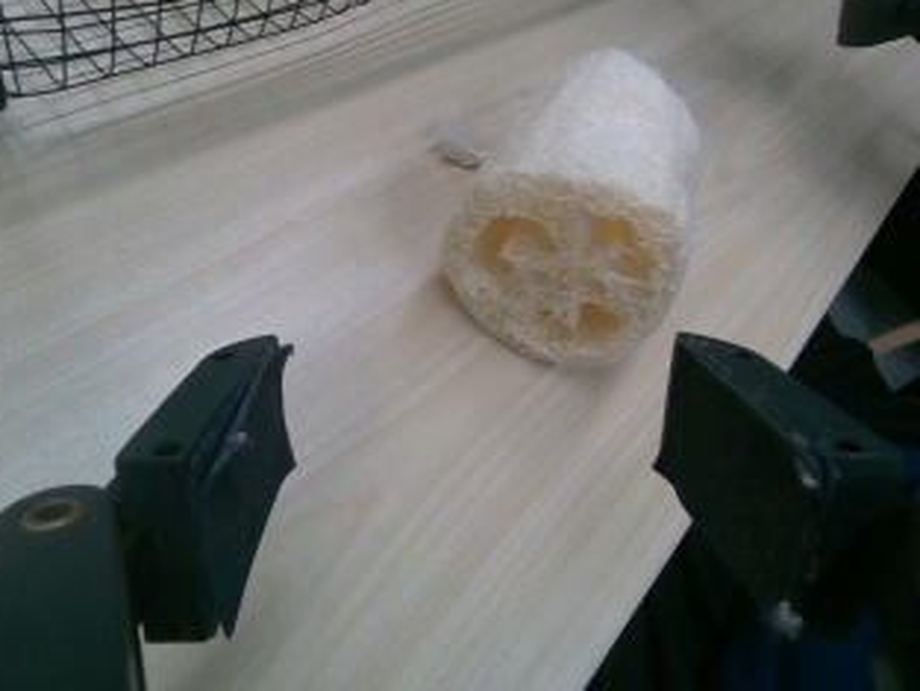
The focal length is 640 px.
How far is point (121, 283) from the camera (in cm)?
16.5
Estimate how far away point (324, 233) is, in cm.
19.4
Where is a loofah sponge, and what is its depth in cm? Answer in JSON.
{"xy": [562, 251], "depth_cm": 16.4}
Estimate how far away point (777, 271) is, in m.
0.266
